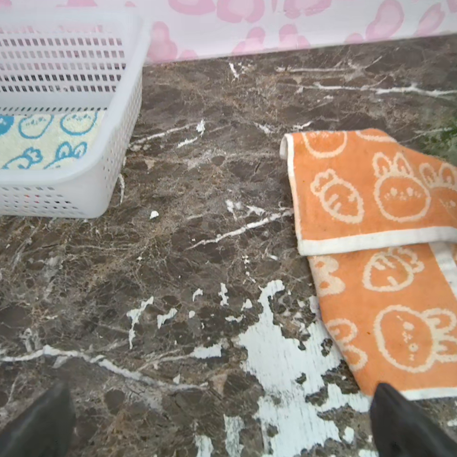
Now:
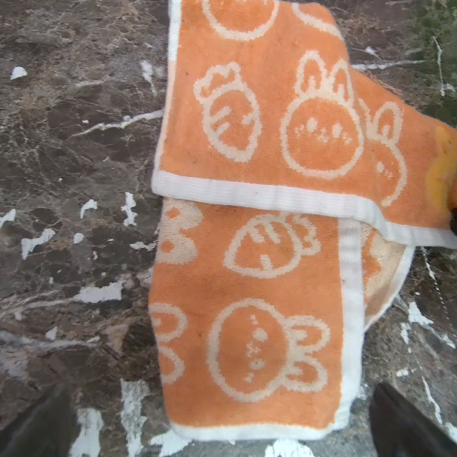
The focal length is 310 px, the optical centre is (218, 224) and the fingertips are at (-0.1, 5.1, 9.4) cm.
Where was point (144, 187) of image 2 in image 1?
[232, 278]
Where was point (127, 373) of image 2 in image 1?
[228, 410]
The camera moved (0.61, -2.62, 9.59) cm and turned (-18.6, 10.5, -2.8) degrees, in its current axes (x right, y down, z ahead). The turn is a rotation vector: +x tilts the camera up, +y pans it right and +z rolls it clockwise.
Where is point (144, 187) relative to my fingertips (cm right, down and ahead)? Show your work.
Same point in image 1: (232, 278)
Lens distortion: small
With the camera's turn undone = (232, 278) rotated by (18.6, -10.5, 2.8) degrees = (174, 175)
Disparity in x = 174 - 144 = 30 px
Pixels from centre = 174 - 218 = -44 px
Depth = (focal length * move right - pixels from centre * move ahead) / disparity = (310 * 0.61 - (-44) * 9.59) / 30 = (189.1 - (-421.96)) / 30 = 611.06 / 30 = 20.4 cm
Right of the camera: about -4.9 cm
Down from the camera: about -2.2 cm
Offset = (right, down, depth) - fingertips = (-4.9, -2.2, 20.4) - (-0.1, 5.1, 9.4) = (-4.8, -7.3, 11.0) cm
Would closing now pinch that exact spot? no
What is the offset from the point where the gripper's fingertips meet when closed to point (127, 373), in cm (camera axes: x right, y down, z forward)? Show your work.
Same point in image 1: (228, 410)
Lens distortion: small
With the camera's turn undone = (228, 410) rotated by (18.6, -10.5, 2.8) degrees = (167, 292)
Disparity in y = 292 - 373 = -81 px
Pixels from centre = 292 - 224 = 68 px
Depth = (focal length * move down - pixels from centre * move ahead) / disparity = (310 * (-2.62) - 68 * 9.59) / (-81) = (-812.2 - 652.12) / (-81) = -1464.32 / (-81) = 18.1 cm
Right of the camera: about -5.3 cm
Down from the camera: about 8.1 cm
Offset = (right, down, depth) - fingertips = (-5.3, 8.1, 18.1) - (-0.1, 5.1, 9.4) = (-5.2, 3.0, 8.7) cm
Would closing now pinch that exact spot? no
